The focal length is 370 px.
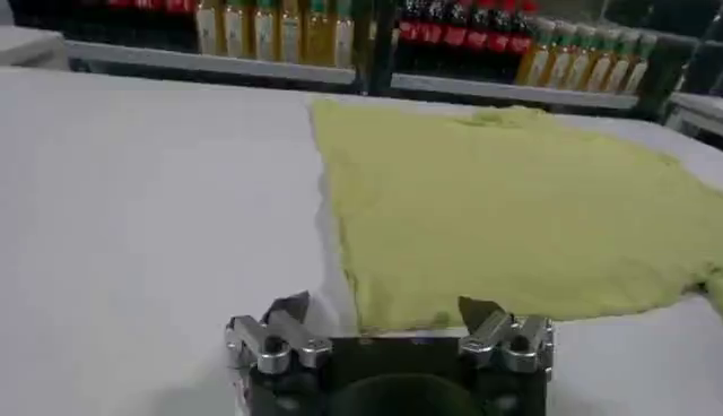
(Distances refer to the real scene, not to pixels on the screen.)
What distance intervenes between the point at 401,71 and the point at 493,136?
67.0 centimetres

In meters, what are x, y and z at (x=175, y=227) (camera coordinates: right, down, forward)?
(-0.137, 0.011, 0.273)

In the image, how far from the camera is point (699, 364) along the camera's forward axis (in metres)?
0.229

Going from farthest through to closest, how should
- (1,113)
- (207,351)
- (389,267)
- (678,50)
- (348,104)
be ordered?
(678,50)
(348,104)
(1,113)
(389,267)
(207,351)

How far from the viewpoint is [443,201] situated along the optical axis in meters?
0.358

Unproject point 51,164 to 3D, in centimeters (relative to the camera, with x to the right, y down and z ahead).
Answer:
(-27.1, -4.2, 32.2)

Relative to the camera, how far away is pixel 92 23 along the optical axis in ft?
3.082

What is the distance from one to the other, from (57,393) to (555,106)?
1.634 m

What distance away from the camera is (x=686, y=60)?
1154 mm

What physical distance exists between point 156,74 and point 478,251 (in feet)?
4.111

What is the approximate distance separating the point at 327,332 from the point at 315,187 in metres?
0.170

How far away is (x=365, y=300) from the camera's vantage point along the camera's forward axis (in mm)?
231

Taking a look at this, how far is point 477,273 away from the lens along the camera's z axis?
0.896 ft

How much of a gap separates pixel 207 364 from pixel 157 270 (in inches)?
3.21

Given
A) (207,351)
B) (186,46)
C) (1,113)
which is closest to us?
(207,351)

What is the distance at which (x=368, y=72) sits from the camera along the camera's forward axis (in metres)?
1.021

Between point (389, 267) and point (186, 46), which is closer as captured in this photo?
point (389, 267)

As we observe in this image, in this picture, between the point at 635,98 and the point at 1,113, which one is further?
the point at 635,98

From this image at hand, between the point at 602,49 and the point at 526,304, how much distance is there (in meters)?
1.299

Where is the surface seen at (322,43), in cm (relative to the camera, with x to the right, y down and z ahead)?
(-11.4, -48.2, 105.9)

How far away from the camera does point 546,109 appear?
143.2 cm

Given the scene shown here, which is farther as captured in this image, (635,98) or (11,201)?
(635,98)

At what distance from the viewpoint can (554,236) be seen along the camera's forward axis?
0.331 metres
